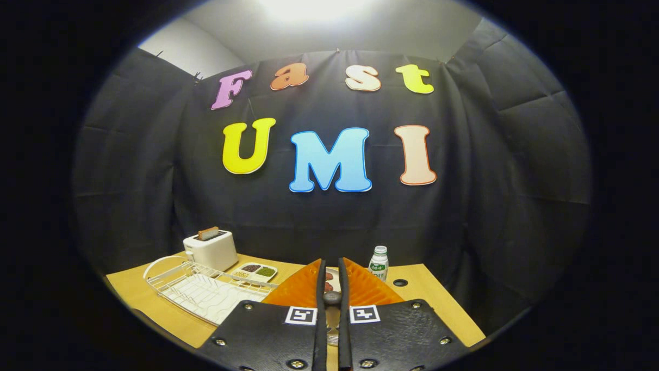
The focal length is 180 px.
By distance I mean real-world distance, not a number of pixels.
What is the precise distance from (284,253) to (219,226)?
15.11 inches

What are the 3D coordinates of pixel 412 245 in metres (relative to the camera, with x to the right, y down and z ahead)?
(0.360, 0.297, 0.671)

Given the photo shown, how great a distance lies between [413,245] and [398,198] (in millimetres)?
251

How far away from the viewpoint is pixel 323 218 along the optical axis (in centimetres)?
72.5

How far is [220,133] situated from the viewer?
80.3 cm

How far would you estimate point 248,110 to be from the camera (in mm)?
799

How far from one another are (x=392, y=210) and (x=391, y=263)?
0.909 ft

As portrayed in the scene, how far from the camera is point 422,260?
0.664m

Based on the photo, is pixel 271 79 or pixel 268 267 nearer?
pixel 268 267

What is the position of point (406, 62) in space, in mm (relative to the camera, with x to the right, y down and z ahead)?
(438, -819, 712)

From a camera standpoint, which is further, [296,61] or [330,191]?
[296,61]

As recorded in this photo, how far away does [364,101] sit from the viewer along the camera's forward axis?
2.401 ft

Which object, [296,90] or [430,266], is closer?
[430,266]

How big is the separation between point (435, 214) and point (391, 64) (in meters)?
0.930

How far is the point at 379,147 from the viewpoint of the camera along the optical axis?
708 mm

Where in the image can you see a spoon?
(332, 297)

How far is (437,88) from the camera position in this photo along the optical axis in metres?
0.680

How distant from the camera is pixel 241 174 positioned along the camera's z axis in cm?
77.3
